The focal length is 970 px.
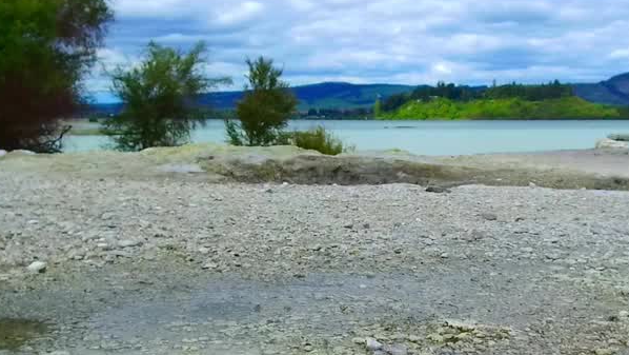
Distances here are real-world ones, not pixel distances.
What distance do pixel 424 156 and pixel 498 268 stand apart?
17.0 m

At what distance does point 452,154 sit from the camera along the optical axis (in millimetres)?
31682

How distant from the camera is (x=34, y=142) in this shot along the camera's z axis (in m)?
23.2

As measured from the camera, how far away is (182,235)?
28.6ft

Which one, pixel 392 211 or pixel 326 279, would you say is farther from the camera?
pixel 392 211

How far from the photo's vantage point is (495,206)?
11.0 meters

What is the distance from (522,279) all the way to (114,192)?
5865mm

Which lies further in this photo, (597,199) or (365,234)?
(597,199)

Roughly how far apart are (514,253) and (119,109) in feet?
69.3

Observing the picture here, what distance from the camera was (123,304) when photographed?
21.3 ft

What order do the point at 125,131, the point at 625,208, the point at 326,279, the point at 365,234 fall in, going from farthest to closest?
1. the point at 125,131
2. the point at 625,208
3. the point at 365,234
4. the point at 326,279

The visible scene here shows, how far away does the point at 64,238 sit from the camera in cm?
847

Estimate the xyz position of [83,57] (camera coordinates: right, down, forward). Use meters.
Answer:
(-6.00, -3.10, 25.95)

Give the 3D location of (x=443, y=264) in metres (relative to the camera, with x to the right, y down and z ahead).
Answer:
(1.04, 0.71, 7.81)

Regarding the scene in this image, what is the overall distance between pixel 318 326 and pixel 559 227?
13.9 feet

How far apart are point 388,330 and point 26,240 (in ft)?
12.5

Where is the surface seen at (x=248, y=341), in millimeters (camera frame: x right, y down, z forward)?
(-383, 956, 5637)

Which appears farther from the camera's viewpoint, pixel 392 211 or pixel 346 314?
pixel 392 211

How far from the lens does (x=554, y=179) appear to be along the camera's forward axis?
55.0 feet

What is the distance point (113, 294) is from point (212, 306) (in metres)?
0.78

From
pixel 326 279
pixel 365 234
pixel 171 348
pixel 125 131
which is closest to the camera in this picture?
pixel 171 348

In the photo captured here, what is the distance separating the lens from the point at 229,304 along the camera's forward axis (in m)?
6.50

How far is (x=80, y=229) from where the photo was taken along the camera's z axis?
8.87m
